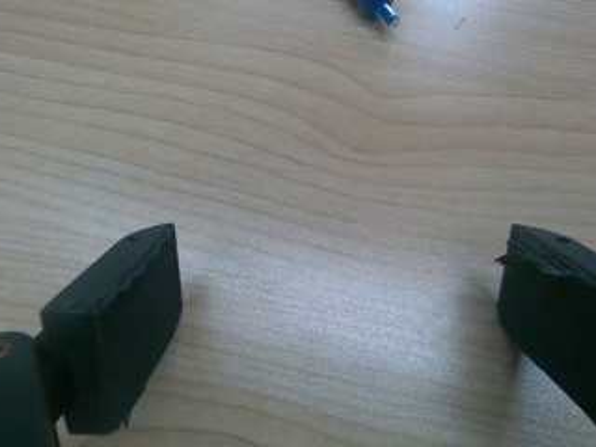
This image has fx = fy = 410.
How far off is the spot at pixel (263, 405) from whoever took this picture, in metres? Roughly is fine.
0.09 metres
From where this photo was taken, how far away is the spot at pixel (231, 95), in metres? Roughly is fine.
0.14 metres
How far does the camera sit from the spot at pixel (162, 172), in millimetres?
123 millimetres
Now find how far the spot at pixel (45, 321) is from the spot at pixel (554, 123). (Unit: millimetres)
148 millimetres
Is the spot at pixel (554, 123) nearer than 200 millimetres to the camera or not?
yes
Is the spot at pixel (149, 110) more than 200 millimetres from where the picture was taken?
no
